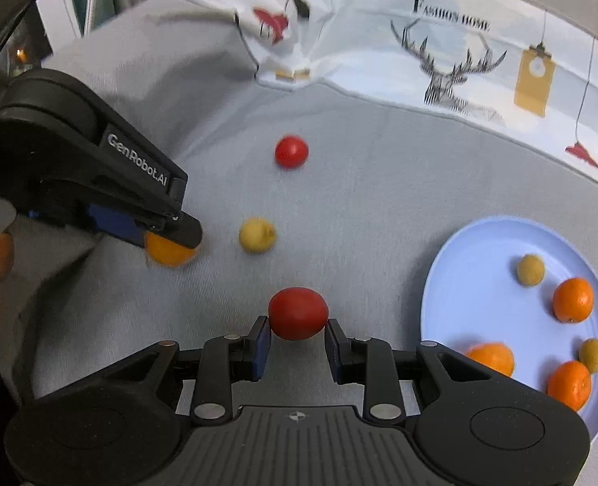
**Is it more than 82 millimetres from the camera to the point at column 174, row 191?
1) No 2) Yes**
2)

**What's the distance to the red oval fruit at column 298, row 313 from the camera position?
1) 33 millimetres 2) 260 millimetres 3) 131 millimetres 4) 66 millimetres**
3)

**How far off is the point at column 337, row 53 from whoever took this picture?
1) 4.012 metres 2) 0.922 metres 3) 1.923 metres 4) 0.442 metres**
4)

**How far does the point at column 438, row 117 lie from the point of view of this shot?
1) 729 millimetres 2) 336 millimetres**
2)

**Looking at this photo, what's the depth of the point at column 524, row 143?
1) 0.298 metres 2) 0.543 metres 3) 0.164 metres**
1)

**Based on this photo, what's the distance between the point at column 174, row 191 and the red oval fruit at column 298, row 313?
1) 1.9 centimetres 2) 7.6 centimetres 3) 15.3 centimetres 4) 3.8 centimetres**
2)

